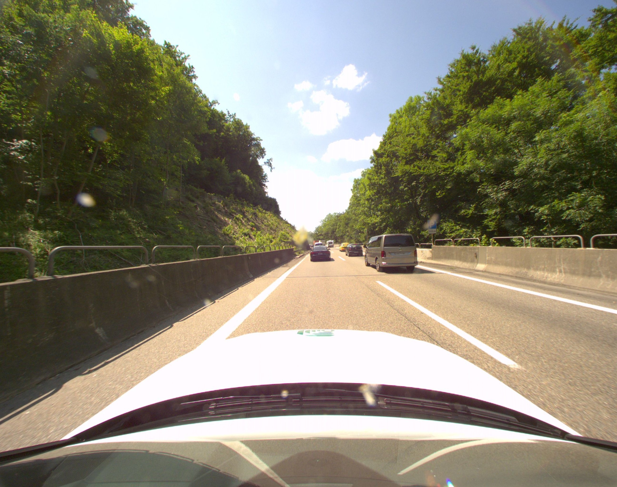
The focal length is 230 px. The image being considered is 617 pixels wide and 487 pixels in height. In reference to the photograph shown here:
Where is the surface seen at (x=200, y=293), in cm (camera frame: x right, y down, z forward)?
(-318, 142, 651)

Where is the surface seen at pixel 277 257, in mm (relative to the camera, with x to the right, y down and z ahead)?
(-2911, 1270, 18905)

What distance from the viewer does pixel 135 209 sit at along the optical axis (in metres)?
24.9

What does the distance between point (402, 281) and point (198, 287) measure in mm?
7162

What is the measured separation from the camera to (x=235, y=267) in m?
9.57

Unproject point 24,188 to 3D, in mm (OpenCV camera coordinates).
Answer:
(-22923, -4177, 18342)

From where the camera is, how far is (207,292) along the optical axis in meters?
6.85

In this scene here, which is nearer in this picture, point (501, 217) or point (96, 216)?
point (501, 217)

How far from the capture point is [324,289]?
7909 mm

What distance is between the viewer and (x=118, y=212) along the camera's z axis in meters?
22.7

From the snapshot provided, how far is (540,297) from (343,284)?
5.48 metres

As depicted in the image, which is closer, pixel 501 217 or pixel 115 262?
pixel 115 262

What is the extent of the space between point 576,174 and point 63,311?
869 inches

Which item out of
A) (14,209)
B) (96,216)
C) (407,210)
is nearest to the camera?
(14,209)

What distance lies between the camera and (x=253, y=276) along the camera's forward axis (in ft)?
37.2

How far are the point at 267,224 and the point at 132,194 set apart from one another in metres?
23.4

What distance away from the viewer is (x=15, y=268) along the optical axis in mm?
12150

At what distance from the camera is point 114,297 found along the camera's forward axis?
381 cm

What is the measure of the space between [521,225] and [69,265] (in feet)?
100

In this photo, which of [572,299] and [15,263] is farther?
[15,263]

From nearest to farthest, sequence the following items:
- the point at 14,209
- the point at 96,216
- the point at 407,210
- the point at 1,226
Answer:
the point at 1,226 < the point at 14,209 < the point at 96,216 < the point at 407,210

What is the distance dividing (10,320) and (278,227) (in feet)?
187

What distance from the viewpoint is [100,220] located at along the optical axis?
19.0 m
